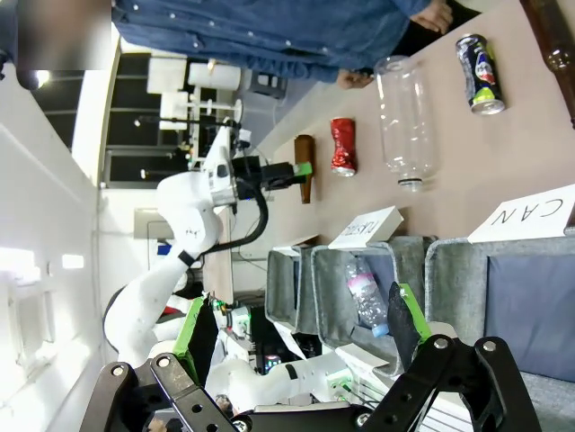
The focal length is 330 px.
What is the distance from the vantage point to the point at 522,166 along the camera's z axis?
0.349m

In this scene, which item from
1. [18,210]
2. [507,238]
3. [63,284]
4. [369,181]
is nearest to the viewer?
[507,238]

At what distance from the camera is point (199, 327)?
125 mm

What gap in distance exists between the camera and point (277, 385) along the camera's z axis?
87.7 cm

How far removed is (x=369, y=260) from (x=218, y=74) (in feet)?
13.216

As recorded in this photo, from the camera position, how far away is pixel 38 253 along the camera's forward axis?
2538 mm

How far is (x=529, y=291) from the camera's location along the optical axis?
333mm

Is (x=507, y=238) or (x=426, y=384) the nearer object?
(x=426, y=384)

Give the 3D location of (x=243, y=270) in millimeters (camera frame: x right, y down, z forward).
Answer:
(-353, 387, 2610)

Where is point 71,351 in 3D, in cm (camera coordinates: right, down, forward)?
(-255.6, 152.3, 306.4)

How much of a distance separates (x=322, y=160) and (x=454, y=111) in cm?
44.7

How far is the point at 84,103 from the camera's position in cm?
505.1

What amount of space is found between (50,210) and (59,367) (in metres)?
1.697

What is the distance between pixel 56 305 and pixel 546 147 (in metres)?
3.925

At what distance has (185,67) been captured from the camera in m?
5.204

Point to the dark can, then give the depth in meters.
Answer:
[476, 74], 0.362 meters

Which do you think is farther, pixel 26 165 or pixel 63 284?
pixel 63 284

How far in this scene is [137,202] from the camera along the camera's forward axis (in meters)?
5.598
